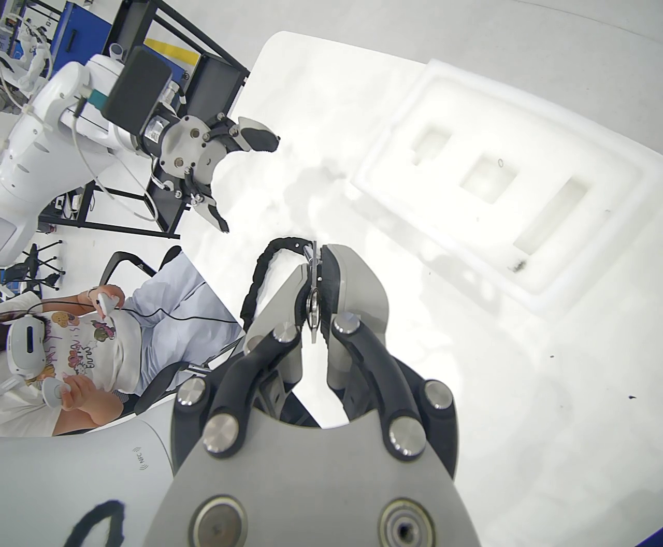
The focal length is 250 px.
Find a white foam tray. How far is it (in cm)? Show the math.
Location: (528, 190)
Opposite edges: (457, 256), (561, 108)
Apparent span = √((561 − 457)² + (256 − 108)²) = 181 px
True span ≈ 20.9 cm
Depth = focal length × true span / apparent span = 250 × 20.9 / 181 = 28.9 cm
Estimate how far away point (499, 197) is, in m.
0.30
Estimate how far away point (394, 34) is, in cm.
101.0
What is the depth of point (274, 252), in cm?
49.4
